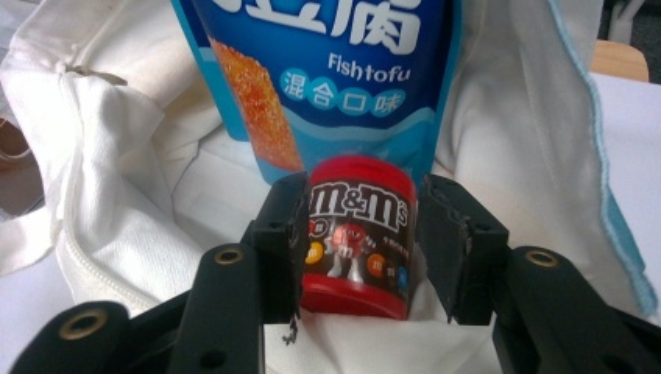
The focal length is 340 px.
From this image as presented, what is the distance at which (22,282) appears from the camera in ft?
0.734

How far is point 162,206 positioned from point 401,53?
18.7 centimetres

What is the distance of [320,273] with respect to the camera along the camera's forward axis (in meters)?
0.148

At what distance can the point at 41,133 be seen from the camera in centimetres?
17.1

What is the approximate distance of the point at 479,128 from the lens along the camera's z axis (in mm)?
173

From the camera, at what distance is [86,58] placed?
0.215m

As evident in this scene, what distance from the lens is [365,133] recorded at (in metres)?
0.169

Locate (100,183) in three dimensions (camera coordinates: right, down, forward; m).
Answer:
(-0.106, -0.002, 0.155)

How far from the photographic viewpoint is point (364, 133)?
16.9 centimetres

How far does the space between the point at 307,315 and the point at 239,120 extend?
151mm

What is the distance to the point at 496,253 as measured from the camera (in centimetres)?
7.2

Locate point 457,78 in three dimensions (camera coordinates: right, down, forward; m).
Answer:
(0.070, -0.059, 0.185)

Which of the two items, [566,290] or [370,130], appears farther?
[370,130]

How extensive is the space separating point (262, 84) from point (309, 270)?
95 mm

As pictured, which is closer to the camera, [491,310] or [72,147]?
[491,310]

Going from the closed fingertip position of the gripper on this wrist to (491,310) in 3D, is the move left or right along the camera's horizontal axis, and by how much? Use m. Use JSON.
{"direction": "right", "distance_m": 0.028}

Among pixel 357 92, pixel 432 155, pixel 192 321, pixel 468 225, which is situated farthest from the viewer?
pixel 432 155

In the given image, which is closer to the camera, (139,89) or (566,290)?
(566,290)

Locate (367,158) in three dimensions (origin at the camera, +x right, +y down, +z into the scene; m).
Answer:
(0.020, -0.015, 0.180)

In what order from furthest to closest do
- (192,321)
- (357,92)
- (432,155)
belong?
1. (432,155)
2. (357,92)
3. (192,321)

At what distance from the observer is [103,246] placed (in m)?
0.145

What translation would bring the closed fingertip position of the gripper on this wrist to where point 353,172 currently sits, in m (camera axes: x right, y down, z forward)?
(0.003, -0.014, 0.063)

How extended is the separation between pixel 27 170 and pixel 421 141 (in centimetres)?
27.0

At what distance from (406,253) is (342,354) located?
58 mm

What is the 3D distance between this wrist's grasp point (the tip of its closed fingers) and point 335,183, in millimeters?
62

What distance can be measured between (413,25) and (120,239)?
0.152 m

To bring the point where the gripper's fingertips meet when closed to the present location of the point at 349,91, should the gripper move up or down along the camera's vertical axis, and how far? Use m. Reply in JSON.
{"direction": "up", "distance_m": 0.049}
